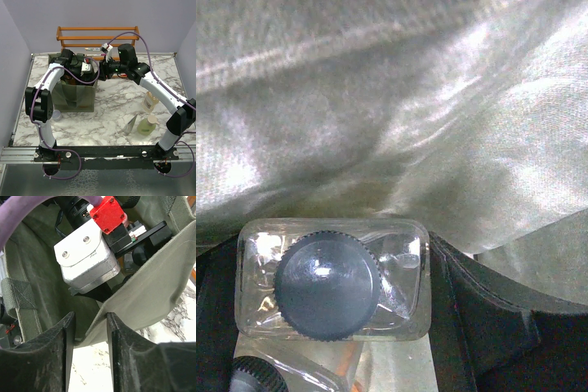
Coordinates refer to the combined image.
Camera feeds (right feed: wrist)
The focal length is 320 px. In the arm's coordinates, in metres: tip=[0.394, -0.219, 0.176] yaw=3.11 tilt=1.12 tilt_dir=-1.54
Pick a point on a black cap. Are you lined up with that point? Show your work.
Black cap: pixel (333, 282)
Going straight down, the gripper lands at: (336, 240)
Error right in the image ≈ 0.009 m
Error up in the image ≈ -0.019 m
Image right, in the arm's axes = (cos(yaw), sin(yaw)) = (cos(3.11), sin(3.11)) = (-1.000, 0.032)
Image up, in the arm's axes = (-sin(yaw), cos(yaw)) = (-0.032, -1.000)
Move = error right × image right + error up × image up = 0.009 × (-1.000, 0.032) + (-0.019) × (-0.032, -1.000) = (-0.008, 0.019) m
Target = tip + move = (0.394, -0.219) + (-0.008, 0.019) = (0.386, -0.200) m
Length of the move = √((-0.008)² + 0.019²) = 0.021 m
Lined up (within 0.02 m)? 0.021 ≥ 0.02, so no
